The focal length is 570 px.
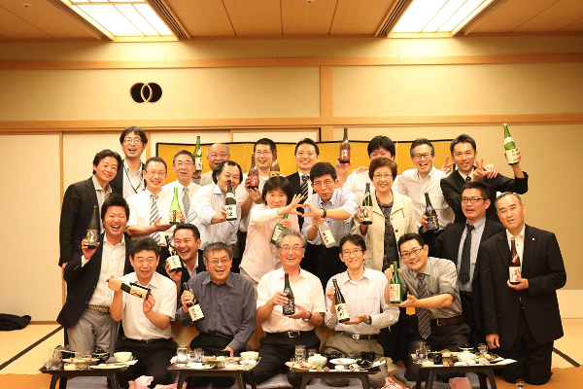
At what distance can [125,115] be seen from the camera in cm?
752

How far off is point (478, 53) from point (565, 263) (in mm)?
2976

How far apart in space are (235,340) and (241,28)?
435cm

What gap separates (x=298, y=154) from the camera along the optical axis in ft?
17.4

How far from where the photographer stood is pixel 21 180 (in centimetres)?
756

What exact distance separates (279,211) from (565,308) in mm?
4786

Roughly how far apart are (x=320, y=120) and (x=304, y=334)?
146 inches

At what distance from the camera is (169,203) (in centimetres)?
500

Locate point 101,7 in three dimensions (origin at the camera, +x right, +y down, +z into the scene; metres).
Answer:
(-2.17, -2.14, 6.49)

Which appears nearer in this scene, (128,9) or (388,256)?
(388,256)

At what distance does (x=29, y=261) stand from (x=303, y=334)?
4.76m

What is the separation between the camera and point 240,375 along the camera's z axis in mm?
3619

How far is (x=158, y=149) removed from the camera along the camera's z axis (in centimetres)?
689

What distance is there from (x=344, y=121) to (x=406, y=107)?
33.4 inches

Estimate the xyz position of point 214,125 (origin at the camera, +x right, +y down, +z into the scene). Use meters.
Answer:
(-1.02, -0.90, 7.49)

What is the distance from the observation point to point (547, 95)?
7.52 metres

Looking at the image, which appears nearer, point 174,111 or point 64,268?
point 64,268

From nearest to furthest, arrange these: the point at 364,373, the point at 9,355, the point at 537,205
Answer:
the point at 364,373
the point at 9,355
the point at 537,205

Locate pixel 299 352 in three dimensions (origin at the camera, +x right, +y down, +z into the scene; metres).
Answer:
(0.05, 1.05, 3.77)

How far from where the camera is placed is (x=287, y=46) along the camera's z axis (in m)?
7.50

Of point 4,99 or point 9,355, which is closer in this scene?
point 9,355

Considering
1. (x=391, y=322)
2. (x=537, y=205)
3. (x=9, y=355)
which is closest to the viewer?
(x=391, y=322)

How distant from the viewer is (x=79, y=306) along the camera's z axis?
4.40 meters
